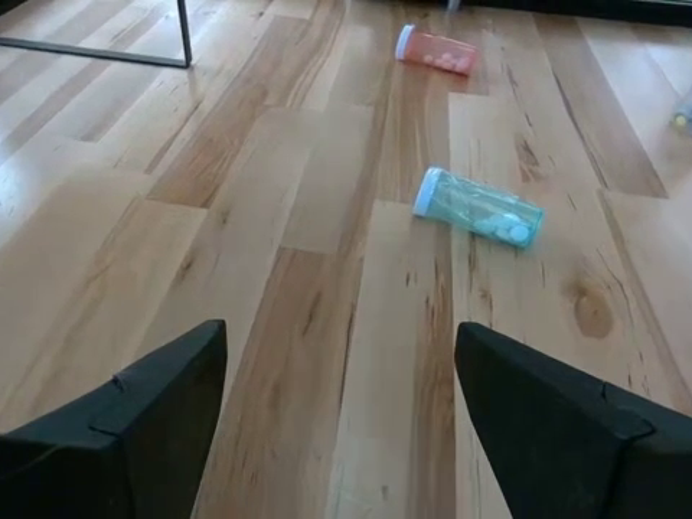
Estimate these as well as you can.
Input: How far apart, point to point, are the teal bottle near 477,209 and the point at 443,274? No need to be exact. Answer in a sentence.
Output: Measured point to point, the teal bottle near 477,209 and the point at 443,274 are 41 mm apart.
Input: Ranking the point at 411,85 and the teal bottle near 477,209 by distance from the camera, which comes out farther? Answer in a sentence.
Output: Comparing how far the point at 411,85 and the teal bottle near 477,209 are from the camera, the farther is the point at 411,85.
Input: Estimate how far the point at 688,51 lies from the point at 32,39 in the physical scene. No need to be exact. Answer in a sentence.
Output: As the crow flies, the point at 32,39 to the point at 688,51 is 587 mm.
